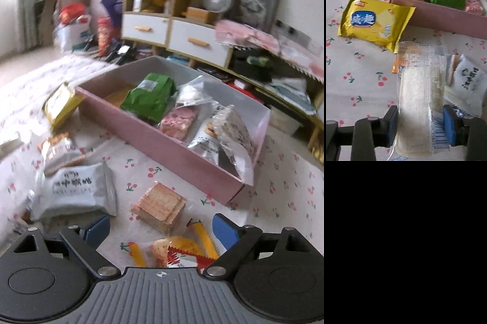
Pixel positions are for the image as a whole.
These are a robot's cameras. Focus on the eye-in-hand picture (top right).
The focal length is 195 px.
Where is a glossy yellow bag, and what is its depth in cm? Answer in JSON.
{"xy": [375, 24], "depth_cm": 23.7}
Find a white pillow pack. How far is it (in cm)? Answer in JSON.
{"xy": [470, 82], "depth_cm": 23.3}
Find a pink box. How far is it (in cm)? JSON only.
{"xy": [461, 21], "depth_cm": 28.0}
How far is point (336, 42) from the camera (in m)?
0.235
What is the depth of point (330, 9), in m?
0.266
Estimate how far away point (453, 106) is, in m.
0.218
